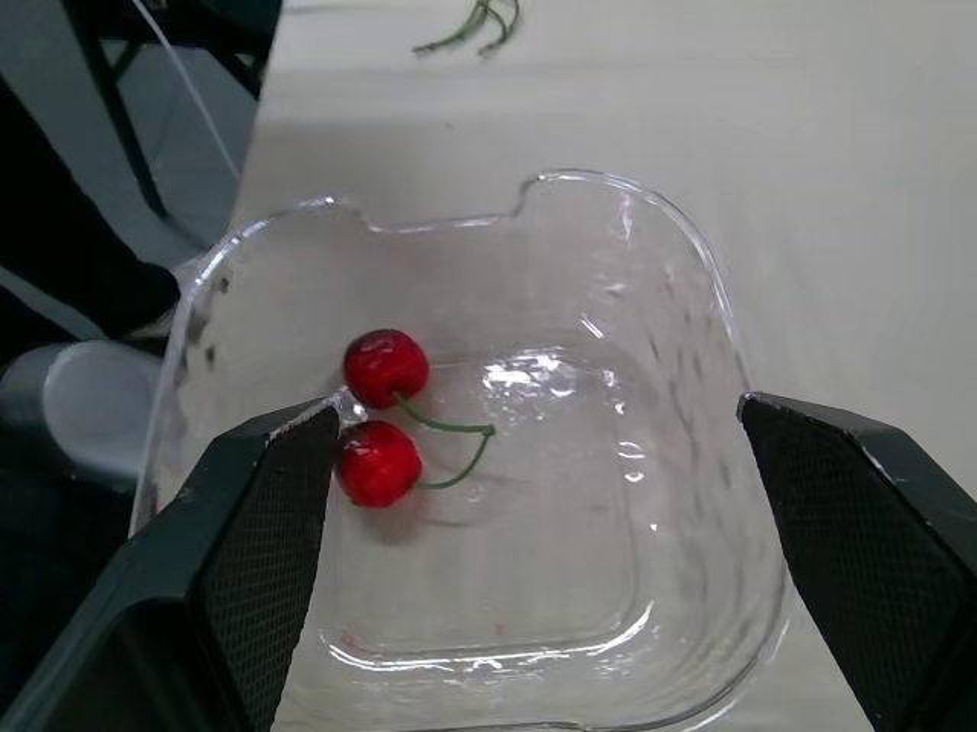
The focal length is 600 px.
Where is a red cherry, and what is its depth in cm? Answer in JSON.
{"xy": [385, 362], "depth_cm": 21.0}
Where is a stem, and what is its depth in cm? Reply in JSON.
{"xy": [486, 435], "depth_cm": 22.2}
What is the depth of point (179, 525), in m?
0.06
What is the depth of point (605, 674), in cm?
18.4
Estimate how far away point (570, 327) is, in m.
0.24
